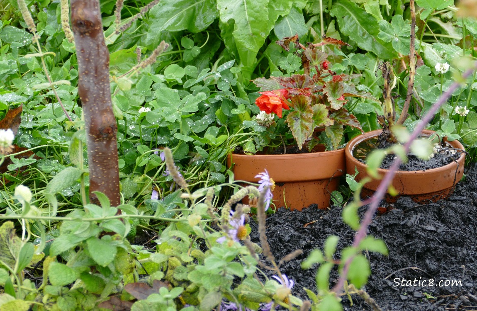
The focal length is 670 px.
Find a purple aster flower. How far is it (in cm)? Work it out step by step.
Pixel: (264, 184)
Opposite edges: (265, 168), (267, 209)
Span in the image = sqrt((267 - 265)^2 + (209 - 168)^2) = 41 px
Physical span ≈ 5.7 cm
Depth = focal length * physical span / span in the image = 670 * 5.7 / 41 = 93.1 cm
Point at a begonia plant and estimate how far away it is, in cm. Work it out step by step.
Pixel: (309, 97)
Opposite edges: (297, 35), (314, 146)
Span in the image = sqrt((314 - 297)^2 + (146 - 35)^2) = 112 px
Physical span ≈ 19.1 cm
Depth = focal length * physical span / span in the image = 670 * 19.1 / 112 = 114.3 cm
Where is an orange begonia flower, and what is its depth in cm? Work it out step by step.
Pixel: (273, 101)
Opposite edges: (255, 102), (286, 100)
Span in the image = sqrt((286 - 255)^2 + (102 - 100)^2) = 31 px
Physical span ≈ 5.3 cm
Depth = focal length * physical span / span in the image = 670 * 5.3 / 31 = 114.5 cm
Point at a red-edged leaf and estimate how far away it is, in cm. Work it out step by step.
Pixel: (301, 119)
Opposite edges: (300, 95), (301, 149)
Span in the image = sqrt((301 - 300)^2 + (149 - 95)^2) = 54 px
Physical span ≈ 9.0 cm
Depth = focal length * physical span / span in the image = 670 * 9.0 / 54 = 111.7 cm
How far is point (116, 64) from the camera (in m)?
1.41
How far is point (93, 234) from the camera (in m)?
0.76
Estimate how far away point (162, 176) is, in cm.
114.8
